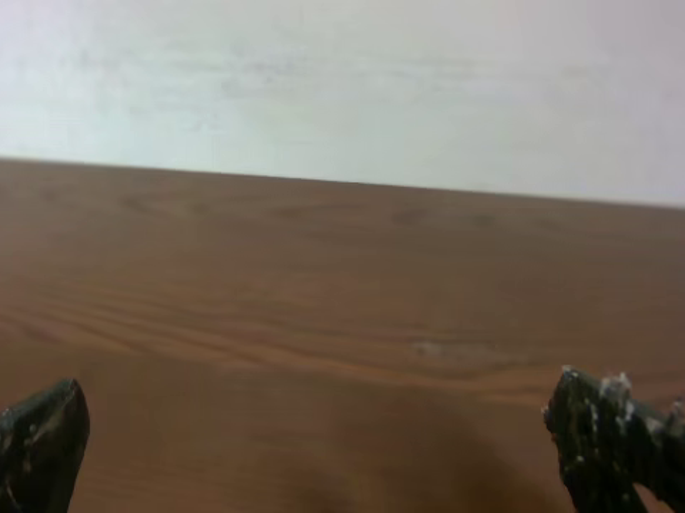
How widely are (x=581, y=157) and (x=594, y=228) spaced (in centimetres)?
9.2

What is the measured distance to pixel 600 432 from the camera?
0.08m

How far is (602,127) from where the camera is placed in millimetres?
551

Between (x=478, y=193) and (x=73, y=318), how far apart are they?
48.1 centimetres

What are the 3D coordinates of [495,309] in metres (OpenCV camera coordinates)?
(0.129, 0.045, 0.403)

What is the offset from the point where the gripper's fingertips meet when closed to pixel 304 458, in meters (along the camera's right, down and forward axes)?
(-0.015, 0.085, 0.177)

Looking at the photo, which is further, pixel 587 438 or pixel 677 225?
pixel 677 225

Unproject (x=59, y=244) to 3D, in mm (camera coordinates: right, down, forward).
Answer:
(-292, -13, 456)

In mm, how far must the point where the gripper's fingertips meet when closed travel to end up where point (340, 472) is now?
193

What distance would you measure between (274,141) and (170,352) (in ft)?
1.13

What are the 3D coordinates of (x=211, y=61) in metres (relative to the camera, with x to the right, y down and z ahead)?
(-0.161, -0.240, 0.557)

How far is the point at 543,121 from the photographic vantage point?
554 millimetres

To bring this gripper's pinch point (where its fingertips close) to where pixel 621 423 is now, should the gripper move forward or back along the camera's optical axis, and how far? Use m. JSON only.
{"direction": "back", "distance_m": 0.019}

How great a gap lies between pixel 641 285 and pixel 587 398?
1.410 ft

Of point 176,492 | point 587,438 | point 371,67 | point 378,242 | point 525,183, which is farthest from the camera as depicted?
point 525,183

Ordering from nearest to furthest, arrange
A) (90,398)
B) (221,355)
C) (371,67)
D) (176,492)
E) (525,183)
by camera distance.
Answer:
1. (176,492)
2. (90,398)
3. (221,355)
4. (371,67)
5. (525,183)

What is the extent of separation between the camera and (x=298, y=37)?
0.53 meters

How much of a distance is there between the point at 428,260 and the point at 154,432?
293 millimetres

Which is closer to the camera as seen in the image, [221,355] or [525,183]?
[221,355]

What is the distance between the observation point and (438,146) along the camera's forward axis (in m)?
0.58

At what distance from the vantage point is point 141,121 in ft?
1.98

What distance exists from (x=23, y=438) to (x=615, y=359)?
38.7 centimetres

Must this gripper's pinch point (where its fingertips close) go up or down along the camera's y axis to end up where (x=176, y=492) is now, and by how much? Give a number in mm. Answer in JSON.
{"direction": "down", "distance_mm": 96}

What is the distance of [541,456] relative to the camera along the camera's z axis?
0.932 feet

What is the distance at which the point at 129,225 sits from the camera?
0.49 metres

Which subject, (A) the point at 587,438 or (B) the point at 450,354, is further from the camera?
(B) the point at 450,354

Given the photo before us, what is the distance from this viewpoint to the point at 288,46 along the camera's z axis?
539 mm
